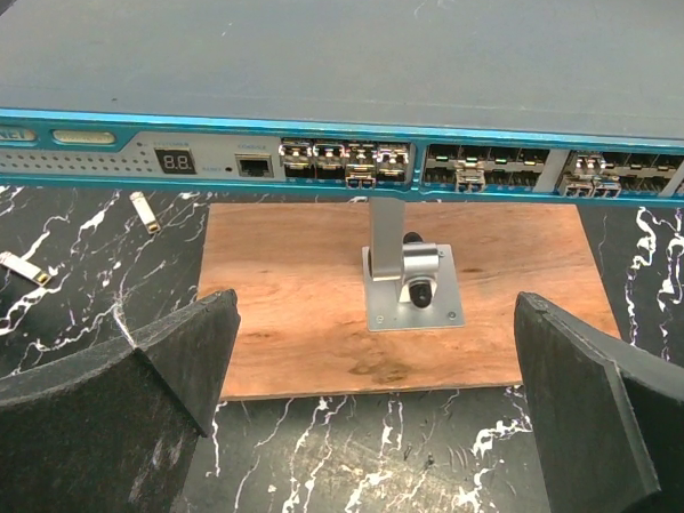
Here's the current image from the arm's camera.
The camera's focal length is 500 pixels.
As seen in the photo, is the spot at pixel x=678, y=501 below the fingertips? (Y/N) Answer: Y.
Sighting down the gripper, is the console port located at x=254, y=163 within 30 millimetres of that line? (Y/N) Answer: N
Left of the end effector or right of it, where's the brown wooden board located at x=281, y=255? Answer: Left!
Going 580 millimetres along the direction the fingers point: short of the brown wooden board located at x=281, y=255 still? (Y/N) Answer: N
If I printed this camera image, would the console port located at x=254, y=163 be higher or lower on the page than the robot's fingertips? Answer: The console port located at x=254, y=163 is higher in the camera image.
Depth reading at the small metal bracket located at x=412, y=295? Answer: The camera is 479 millimetres from the small metal bracket located at x=412, y=295.
